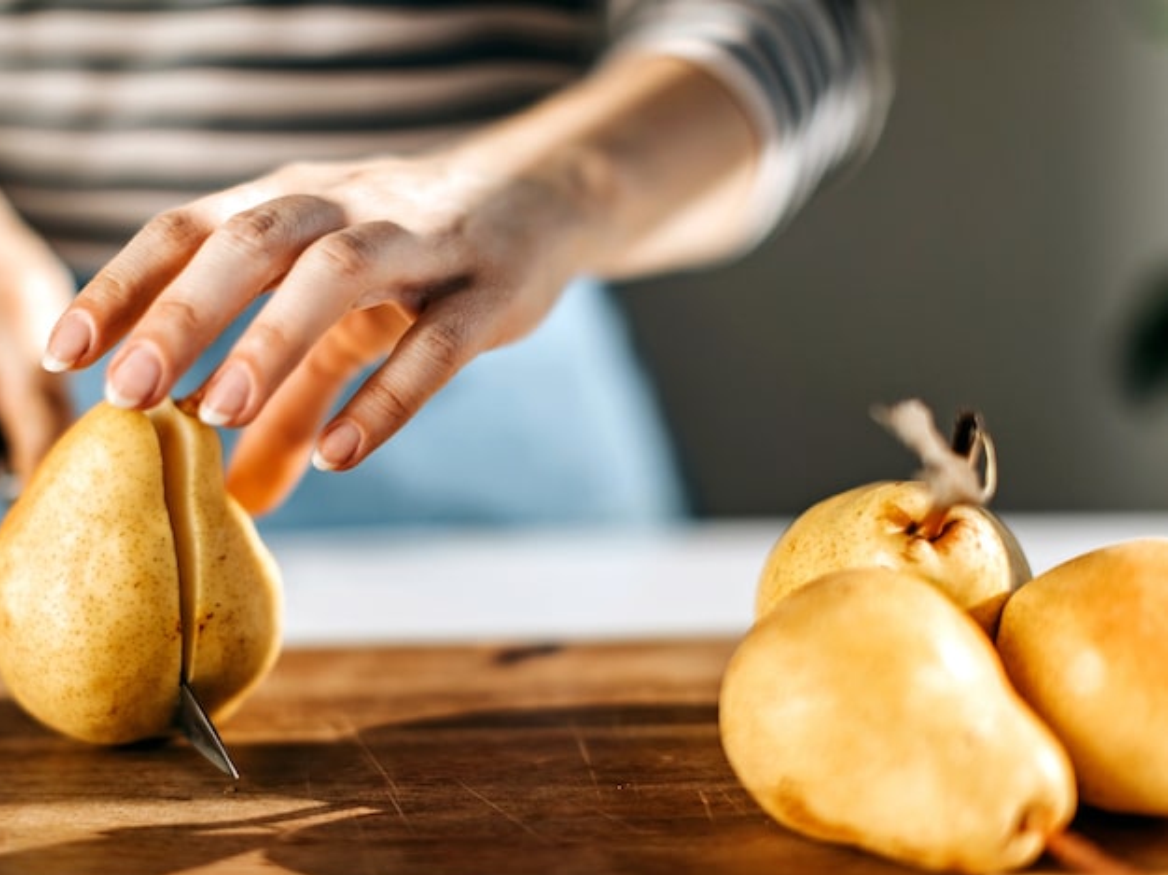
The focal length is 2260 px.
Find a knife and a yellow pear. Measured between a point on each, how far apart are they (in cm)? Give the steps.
Knife: pixel (204, 732), depth ~ 56.6 cm
Yellow pear: pixel (129, 581), depth ~ 55.5 cm
Difference across the image ~ 4.2 cm
Depth difference = 56.6 - 55.5 = 1.1 cm
Distance = sqrt(difference across the image**2 + depth difference**2) = sqrt(4.2**2 + 1.1**2) = 4.3 cm
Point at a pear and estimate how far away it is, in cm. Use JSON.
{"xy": [890, 728], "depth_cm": 48.9}
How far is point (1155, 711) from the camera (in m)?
0.510
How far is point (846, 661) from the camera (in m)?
0.496
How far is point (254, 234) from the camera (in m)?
0.559
